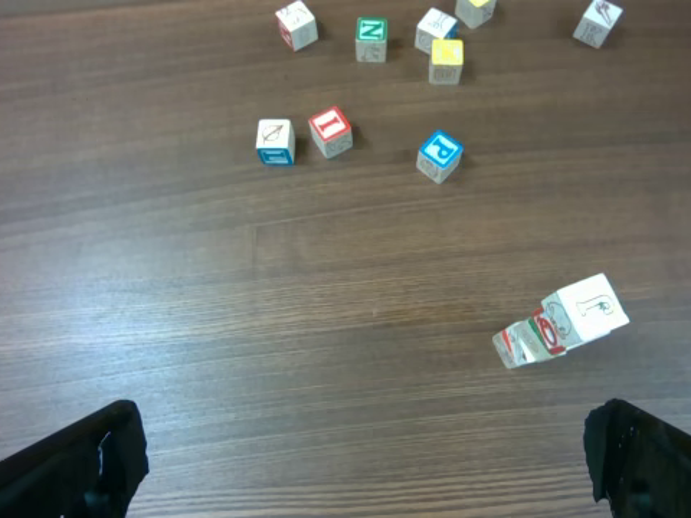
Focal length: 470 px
pixel (52, 258) depth value ... 45 centimetres
pixel (187, 321) z distance from camera ... 42 centimetres
pixel (668, 101) depth value ... 45 centimetres
viewer distance to pixel (615, 225) ... 41 centimetres
